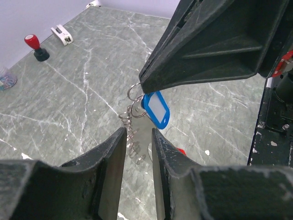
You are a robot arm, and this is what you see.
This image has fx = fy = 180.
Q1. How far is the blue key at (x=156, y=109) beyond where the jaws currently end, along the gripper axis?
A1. 2 cm

